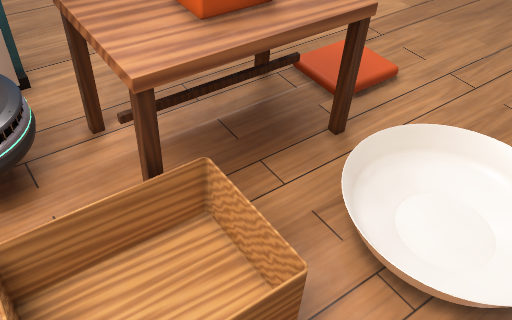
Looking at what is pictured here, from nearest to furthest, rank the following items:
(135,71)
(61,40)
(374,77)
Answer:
(135,71) → (374,77) → (61,40)

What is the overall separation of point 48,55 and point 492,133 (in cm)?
176.3

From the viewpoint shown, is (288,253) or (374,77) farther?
(374,77)

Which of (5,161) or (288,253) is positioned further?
(5,161)

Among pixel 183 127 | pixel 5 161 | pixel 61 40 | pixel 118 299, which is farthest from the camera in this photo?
pixel 61 40

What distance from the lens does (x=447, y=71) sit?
2006 millimetres

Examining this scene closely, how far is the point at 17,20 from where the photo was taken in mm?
2141

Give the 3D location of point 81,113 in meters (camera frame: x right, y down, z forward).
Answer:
(-0.620, -0.165, 1.668)

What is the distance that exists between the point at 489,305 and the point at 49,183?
1.225m

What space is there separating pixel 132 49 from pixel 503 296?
42.39 inches

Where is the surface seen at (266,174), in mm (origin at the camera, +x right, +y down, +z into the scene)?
(33, 46, 1489)

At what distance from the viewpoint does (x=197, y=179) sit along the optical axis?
1244 mm

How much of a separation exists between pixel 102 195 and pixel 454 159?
1.103 metres

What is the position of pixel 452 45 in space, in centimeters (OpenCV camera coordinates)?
(91.2, -53.2, 217.9)

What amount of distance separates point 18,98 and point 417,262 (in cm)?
116.6

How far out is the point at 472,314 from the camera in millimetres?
1163

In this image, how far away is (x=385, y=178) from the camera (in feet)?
4.772

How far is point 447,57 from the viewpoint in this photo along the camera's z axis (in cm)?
209.4

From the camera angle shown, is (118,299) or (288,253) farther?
(118,299)

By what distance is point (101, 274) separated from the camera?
118.3 centimetres

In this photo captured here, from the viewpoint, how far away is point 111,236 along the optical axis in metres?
1.173

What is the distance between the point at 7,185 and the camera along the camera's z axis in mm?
1398

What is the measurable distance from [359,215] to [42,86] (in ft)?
4.153
